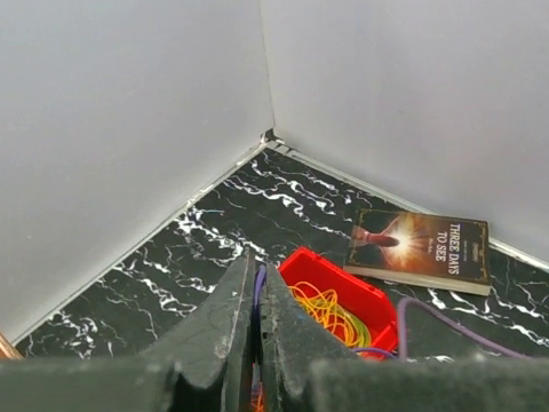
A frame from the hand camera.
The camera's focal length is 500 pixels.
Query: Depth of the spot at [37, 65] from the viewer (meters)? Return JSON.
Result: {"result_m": 0.638}
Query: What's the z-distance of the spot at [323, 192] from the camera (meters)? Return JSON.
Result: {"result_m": 0.906}
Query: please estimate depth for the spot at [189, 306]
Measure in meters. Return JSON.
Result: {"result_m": 0.757}
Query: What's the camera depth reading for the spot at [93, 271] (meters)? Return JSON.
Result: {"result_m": 0.819}
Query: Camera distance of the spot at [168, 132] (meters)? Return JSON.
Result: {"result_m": 0.849}
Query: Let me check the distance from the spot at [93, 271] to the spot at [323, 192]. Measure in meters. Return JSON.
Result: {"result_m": 0.423}
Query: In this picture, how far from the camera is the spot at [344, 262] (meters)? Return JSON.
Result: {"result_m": 0.765}
